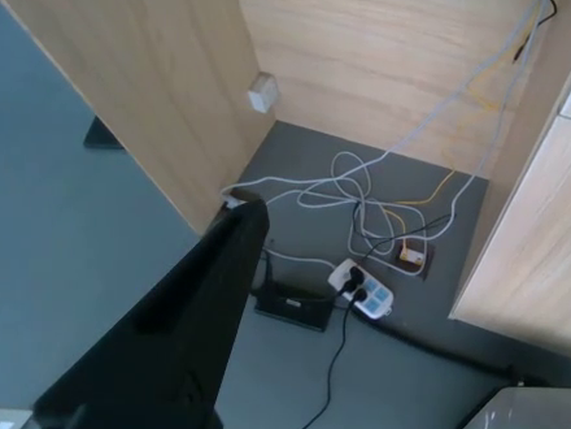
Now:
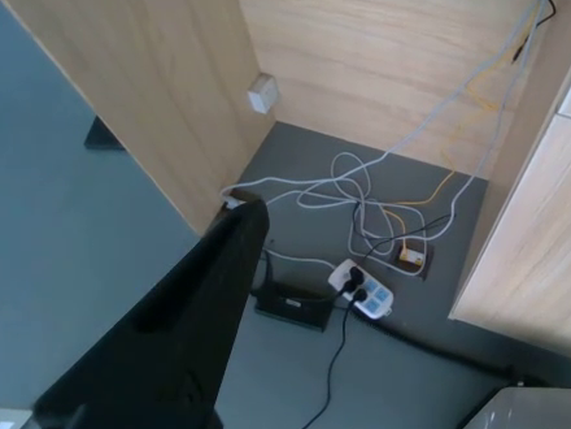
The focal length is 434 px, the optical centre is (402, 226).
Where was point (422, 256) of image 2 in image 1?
[422, 256]
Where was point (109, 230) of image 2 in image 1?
[109, 230]
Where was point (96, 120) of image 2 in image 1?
[96, 119]
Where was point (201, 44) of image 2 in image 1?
[201, 44]
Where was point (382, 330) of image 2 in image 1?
[382, 330]
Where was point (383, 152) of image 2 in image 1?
[383, 152]
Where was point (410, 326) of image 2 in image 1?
[410, 327]
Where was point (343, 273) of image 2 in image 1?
[343, 273]
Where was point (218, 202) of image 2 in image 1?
[218, 201]
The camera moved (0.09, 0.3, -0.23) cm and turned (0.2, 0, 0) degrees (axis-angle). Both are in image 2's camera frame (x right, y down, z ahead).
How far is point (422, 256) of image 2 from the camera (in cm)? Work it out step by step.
In image 1: (422, 256)
Lens distortion: small
Corrected for the turn = (422, 256) rotated by (-0.2, 0, 0) degrees = (422, 258)
Parallax in y = 258 - 256 = 2 px, too small to triangulate
Estimated depth ≈ 113.2 cm
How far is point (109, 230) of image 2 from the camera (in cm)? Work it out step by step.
In image 1: (109, 230)
Lens distortion: small
Corrected for the turn = (109, 230) rotated by (-0.2, 0, 0) degrees = (109, 232)
Parallax in y = 232 - 230 = 2 px, too small to triangulate
Estimated depth ≈ 112.5 cm
